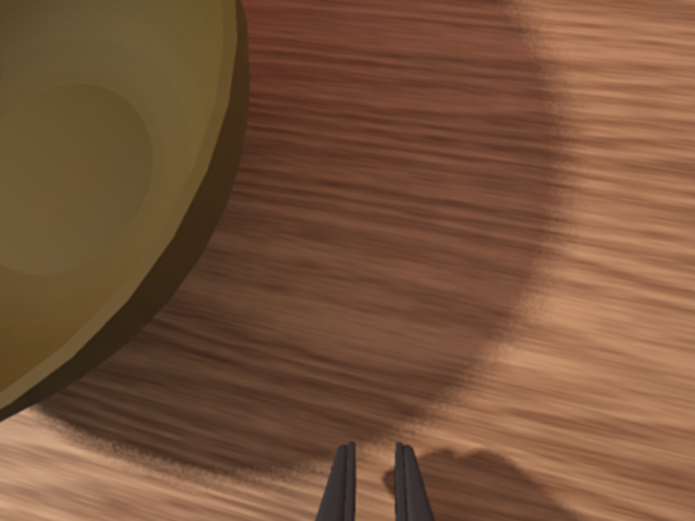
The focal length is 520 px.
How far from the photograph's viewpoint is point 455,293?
14.9 cm

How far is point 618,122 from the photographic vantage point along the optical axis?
0.152 meters

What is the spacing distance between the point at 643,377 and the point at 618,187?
0.177 feet

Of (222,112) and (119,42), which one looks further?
(119,42)

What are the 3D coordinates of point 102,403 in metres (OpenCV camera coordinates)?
(-0.075, 0.044, 0.161)

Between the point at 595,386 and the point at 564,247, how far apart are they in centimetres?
3.9

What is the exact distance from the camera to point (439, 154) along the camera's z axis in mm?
160

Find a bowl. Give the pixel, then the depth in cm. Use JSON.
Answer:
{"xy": [87, 165], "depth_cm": 17.8}

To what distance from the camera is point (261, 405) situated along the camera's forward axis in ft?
0.497

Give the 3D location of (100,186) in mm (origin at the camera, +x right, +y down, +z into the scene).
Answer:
(-81, -24, 175)

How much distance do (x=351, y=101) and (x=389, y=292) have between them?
0.064 meters

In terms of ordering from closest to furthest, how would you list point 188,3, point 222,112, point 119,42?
point 222,112, point 188,3, point 119,42

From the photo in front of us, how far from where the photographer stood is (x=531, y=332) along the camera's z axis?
0.467 ft

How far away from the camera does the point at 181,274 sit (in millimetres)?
118

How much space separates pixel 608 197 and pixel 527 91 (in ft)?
0.134

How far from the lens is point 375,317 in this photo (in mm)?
152

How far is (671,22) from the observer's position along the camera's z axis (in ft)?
0.515
